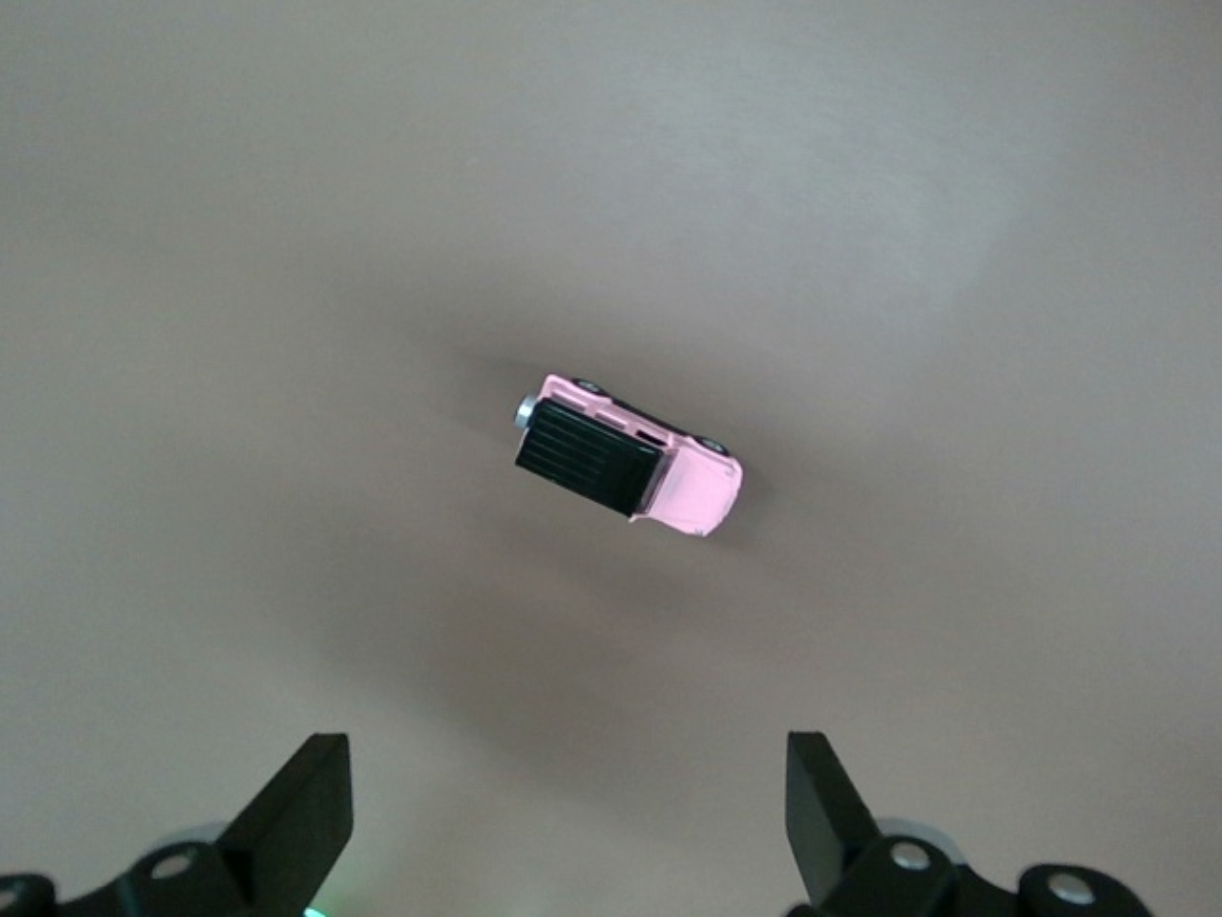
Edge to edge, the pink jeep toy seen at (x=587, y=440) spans 54 millimeters.
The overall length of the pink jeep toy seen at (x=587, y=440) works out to 130 millimeters.
